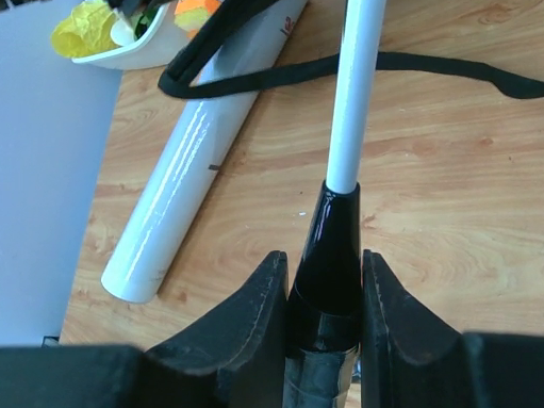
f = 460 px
measured depth of the racket at (331, 232) - 12 centimetres
point (536, 293) distance from the racket at (331, 232) - 20 centimetres
which farther point (1, 292) vs point (302, 374) - Point (1, 292)
farther from camera (point (499, 98) vs point (233, 77)) - Point (233, 77)
measured depth of point (536, 293) - 25 centimetres
